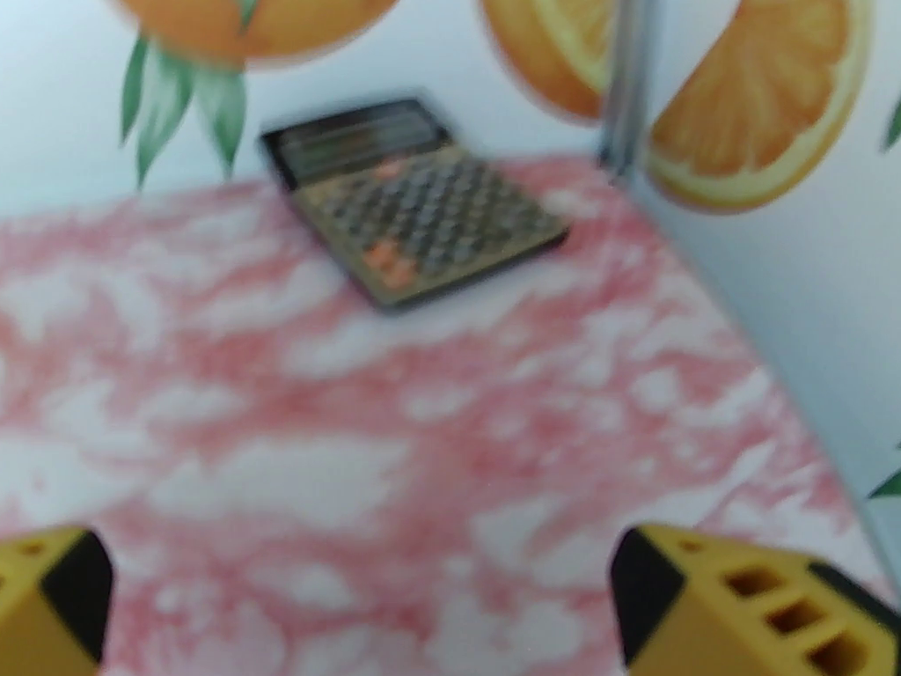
Could you tell me how far to the left or right the black-and-gold calculator is from the fingers? Answer in a sentence.
Lining my fingers up with the black-and-gold calculator takes a sideways move of 0.026 m right.
Along the approach axis, how far is the black-and-gold calculator ahead of the jaws? Answer in a sentence.
Along the gripper's pointing direction, the black-and-gold calculator lies ahead of the fingertips by 0.288 m.
